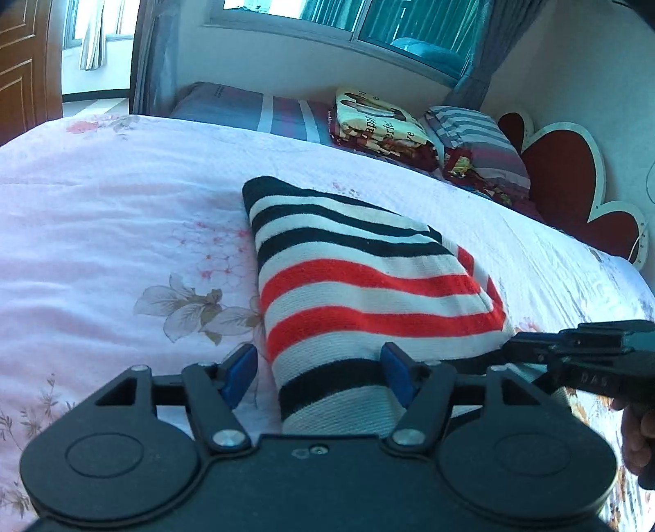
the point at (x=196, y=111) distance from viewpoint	1077 millimeters.
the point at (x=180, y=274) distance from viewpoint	203 millimeters.
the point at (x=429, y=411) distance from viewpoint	72 millimeters.
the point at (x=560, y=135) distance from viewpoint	1178 millimeters.
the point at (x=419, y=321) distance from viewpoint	178 millimeters.
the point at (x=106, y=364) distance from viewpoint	141 millimeters.
